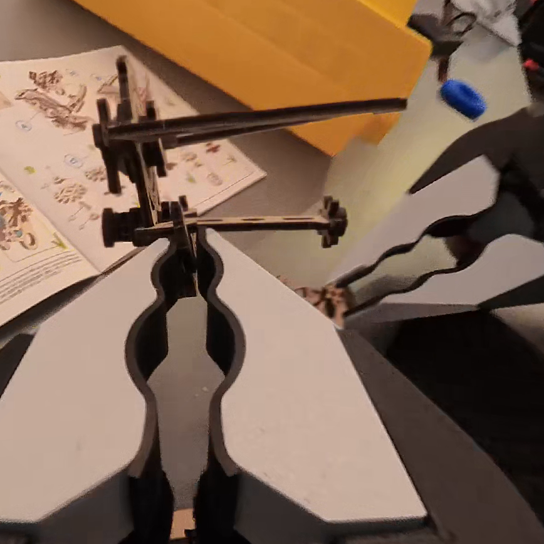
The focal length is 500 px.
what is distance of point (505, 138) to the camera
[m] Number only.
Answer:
0.27
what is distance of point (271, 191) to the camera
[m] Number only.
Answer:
0.34
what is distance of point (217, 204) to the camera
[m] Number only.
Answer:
0.30
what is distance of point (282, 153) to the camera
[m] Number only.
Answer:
0.37
